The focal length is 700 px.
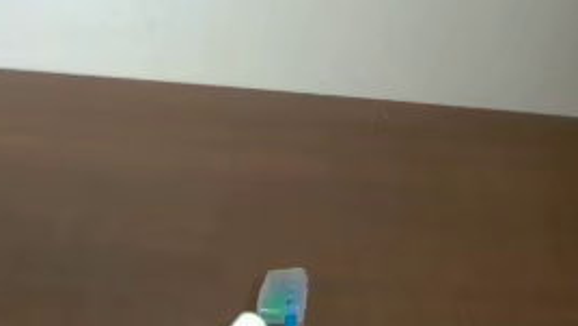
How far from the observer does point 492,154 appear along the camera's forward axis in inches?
22.03

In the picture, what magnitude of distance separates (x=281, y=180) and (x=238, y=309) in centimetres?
14.2

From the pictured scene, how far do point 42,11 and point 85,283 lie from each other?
1.007 ft

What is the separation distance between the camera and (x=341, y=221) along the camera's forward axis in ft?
1.491

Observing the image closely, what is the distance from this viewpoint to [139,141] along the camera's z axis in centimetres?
52.6

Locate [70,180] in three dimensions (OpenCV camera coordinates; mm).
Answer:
(-144, 12, 467)

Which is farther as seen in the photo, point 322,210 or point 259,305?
point 322,210

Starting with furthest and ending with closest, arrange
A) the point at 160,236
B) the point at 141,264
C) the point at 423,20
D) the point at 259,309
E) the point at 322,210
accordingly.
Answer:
the point at 423,20, the point at 322,210, the point at 160,236, the point at 141,264, the point at 259,309

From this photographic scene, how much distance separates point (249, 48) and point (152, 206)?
21.2 centimetres

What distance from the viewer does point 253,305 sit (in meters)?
0.373

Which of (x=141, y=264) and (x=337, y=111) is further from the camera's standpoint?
(x=337, y=111)

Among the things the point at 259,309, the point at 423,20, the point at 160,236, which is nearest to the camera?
the point at 259,309

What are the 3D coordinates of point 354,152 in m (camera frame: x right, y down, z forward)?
(0.051, -0.008, 0.541)

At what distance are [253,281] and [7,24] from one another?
0.353 meters

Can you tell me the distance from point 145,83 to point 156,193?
18.6 cm

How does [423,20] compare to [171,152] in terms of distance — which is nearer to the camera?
[171,152]

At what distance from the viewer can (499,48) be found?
61.1 centimetres

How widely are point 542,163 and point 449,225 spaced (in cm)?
14.2

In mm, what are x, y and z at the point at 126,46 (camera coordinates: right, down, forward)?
(-139, -100, 610)

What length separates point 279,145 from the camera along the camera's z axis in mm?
540

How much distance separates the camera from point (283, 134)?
0.556 metres

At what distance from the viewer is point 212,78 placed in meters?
0.626

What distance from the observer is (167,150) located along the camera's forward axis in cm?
51.6
